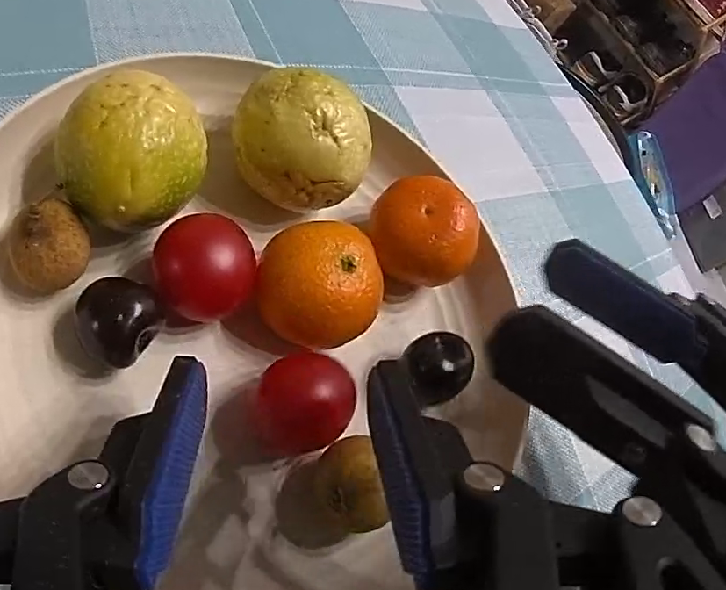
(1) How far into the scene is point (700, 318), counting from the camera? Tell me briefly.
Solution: 150 millimetres.
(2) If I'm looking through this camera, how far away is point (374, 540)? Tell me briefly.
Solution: Maybe 158 millimetres.
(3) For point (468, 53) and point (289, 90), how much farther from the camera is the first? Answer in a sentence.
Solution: My estimate is 166 millimetres.
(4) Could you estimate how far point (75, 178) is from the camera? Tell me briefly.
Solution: Roughly 130 millimetres.
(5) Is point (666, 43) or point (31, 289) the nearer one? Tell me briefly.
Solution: Should be point (31, 289).
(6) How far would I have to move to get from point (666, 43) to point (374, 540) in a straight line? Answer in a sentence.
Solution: The distance is about 1660 millimetres.
